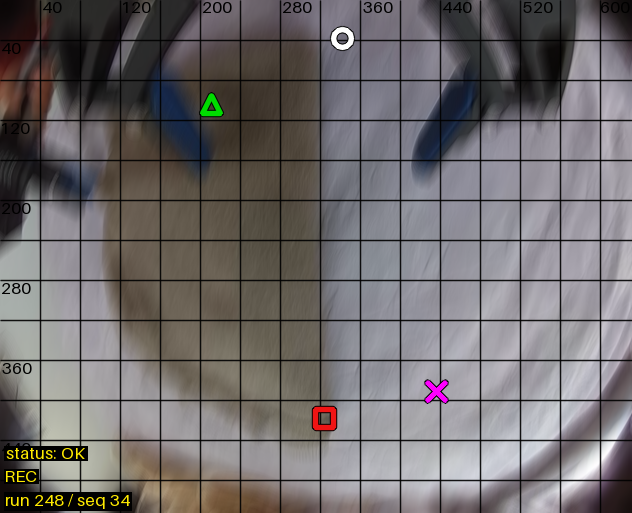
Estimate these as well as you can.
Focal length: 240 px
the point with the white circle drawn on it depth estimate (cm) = 12.5
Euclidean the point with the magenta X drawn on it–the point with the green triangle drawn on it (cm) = 25.3
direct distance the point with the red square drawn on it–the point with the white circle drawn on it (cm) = 27.1
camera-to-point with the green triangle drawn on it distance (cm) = 12.5
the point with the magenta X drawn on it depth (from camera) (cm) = 14.2
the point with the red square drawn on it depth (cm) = 14.2
